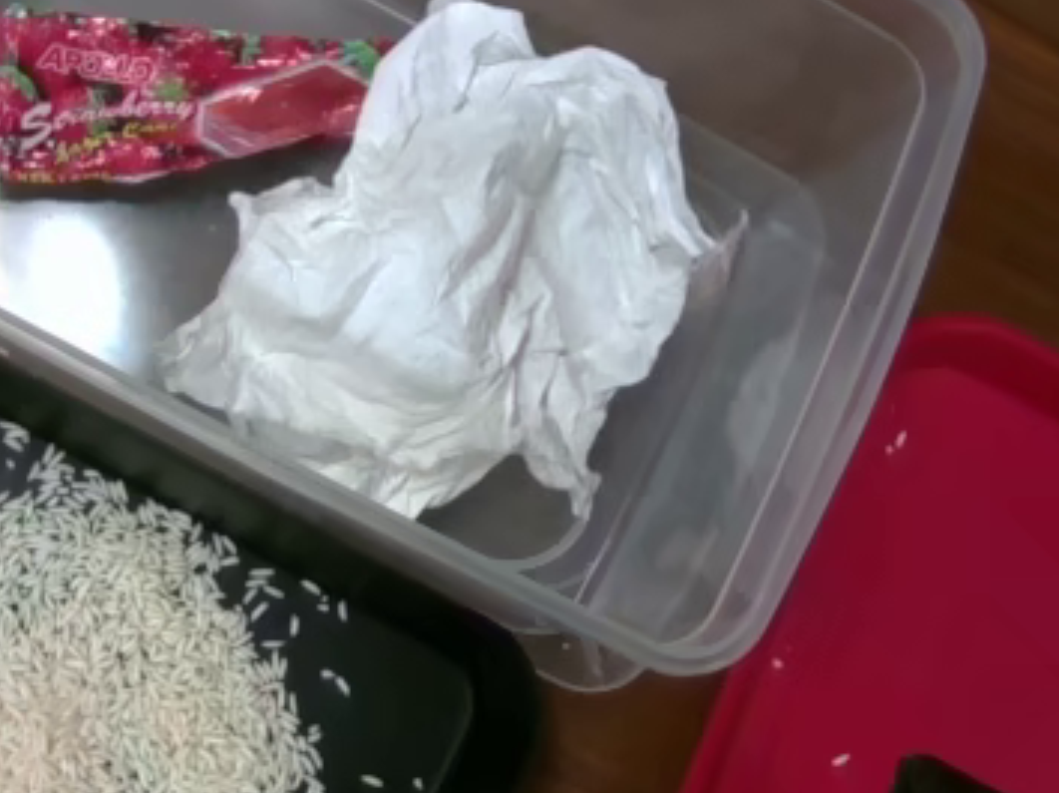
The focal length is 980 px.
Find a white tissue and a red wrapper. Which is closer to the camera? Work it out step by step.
White tissue: pixel (447, 306), depth ≈ 26.7 cm
Red wrapper: pixel (121, 100), depth ≈ 30.2 cm
Comparison: 26.7 < 30.2
Closer: white tissue
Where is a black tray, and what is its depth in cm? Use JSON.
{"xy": [432, 728], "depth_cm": 28.6}
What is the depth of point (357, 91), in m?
0.306
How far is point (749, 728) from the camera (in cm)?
29.8
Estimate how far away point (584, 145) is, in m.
0.302
